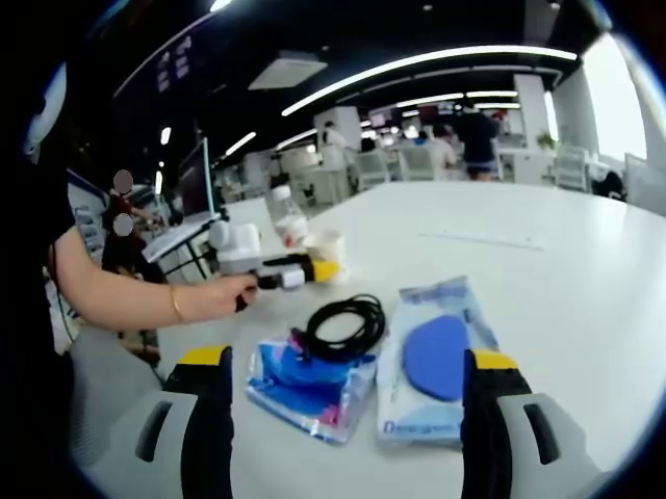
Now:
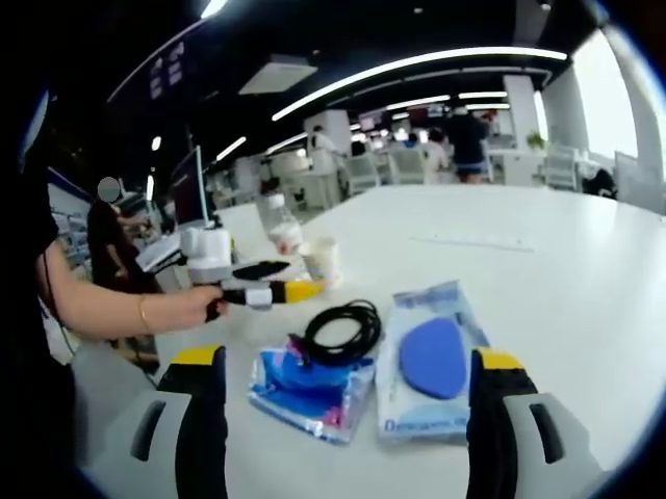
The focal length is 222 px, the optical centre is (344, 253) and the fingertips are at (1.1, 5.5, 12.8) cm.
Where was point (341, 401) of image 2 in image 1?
[340, 399]
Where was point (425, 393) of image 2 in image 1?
[428, 394]
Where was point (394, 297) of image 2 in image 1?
[401, 293]
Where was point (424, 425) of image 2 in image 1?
[426, 428]
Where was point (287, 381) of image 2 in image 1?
[286, 376]
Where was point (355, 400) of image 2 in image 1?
[354, 399]
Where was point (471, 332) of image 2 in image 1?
[479, 330]
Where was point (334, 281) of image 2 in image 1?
[340, 274]
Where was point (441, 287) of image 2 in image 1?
[449, 283]
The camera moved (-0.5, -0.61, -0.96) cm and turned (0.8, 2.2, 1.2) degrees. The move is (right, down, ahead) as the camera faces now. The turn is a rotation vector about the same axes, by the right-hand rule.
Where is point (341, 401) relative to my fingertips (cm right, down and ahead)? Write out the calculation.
Match in image 1: (340, 399)
Lens distortion: too large to triangulate
Depth by eye ≈ 18.1 cm
Right of the camera ≈ -0.2 cm
Down from the camera ≈ 14.5 cm
Offset = (right, down, depth) - fingertips = (-0.2, 14.5, 18.1) - (1.1, 5.5, 12.8) = (-1.3, 9.0, 5.3) cm
Would closing now pinch that exact spot? no
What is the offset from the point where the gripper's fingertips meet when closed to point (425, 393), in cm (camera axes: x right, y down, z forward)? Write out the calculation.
Match in image 1: (428, 394)
Lens distortion: too large to triangulate
Depth by eye ≈ 17.4 cm
Right of the camera ≈ 7.9 cm
Down from the camera ≈ 13.6 cm
Offset = (right, down, depth) - fingertips = (7.9, 13.6, 17.4) - (1.1, 5.5, 12.8) = (6.8, 8.1, 4.6) cm
Would closing now pinch that exact spot? no
